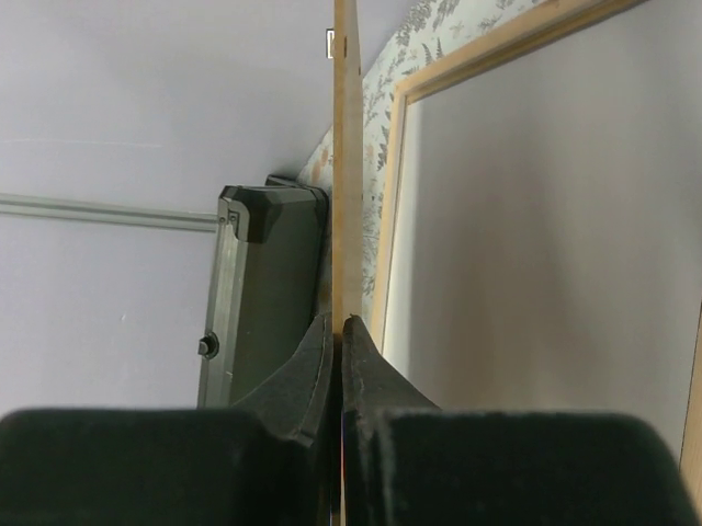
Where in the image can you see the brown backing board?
(347, 164)

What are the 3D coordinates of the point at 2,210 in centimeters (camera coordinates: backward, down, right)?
(-81.0, -9.1, -61.0)

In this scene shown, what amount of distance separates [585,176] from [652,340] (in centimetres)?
10.7

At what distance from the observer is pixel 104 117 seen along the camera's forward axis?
644 mm

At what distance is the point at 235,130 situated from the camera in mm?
702

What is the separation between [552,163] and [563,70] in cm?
6.2

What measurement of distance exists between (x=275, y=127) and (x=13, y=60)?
32.6 cm

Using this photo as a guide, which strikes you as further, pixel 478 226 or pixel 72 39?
pixel 72 39

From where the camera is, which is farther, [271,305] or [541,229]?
[271,305]

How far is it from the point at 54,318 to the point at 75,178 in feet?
0.80

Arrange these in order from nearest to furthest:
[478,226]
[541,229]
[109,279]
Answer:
[541,229]
[478,226]
[109,279]

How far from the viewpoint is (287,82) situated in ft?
2.02

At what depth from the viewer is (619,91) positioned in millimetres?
281

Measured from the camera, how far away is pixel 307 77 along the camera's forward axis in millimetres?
610

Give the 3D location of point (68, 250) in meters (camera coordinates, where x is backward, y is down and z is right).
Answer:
(-0.839, -0.023, -0.510)

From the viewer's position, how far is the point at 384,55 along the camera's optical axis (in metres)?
0.57

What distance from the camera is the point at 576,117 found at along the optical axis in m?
0.31

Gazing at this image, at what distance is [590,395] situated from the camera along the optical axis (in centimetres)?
28.4
